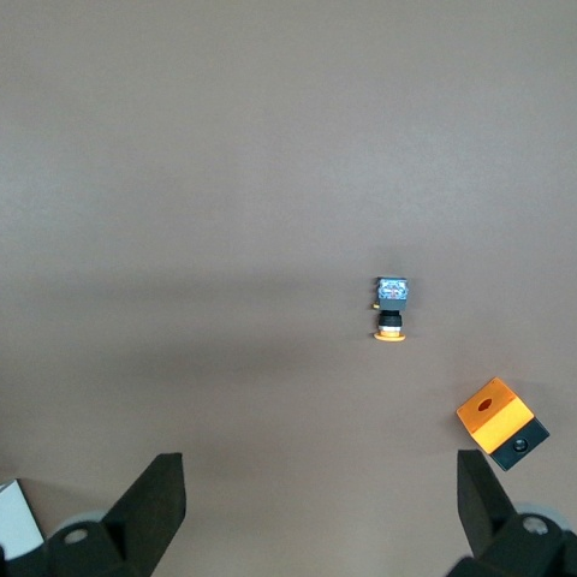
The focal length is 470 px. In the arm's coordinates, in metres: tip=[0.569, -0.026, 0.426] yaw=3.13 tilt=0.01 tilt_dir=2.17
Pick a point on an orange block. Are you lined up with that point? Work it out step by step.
Orange block: pixel (494, 414)
Going straight down, the gripper lands at: (337, 296)
Gap right in the picture ≈ 0.185 m
Gap up in the picture ≈ -0.135 m
Picture right, in the arm's axes = (cos(yaw), sin(yaw)) = (cos(3.13), sin(3.13)) = (-1.000, 0.012)
Picture up, in the arm's axes = (-sin(yaw), cos(yaw)) = (-0.012, -1.000)
Move = gap right × picture right + gap up × picture up = 0.185 × (-1.000, 0.012) + (-0.135) × (-0.012, -1.000) = (-0.183, 0.137) m
New position = tip + move = (0.569, -0.026) + (-0.183, 0.137) = (0.386, 0.111) m
Length of the move = √((-0.183)² + 0.137²) = 0.229 m
Lined up (within 0.02 m)? 0.229 ≥ 0.02, so no
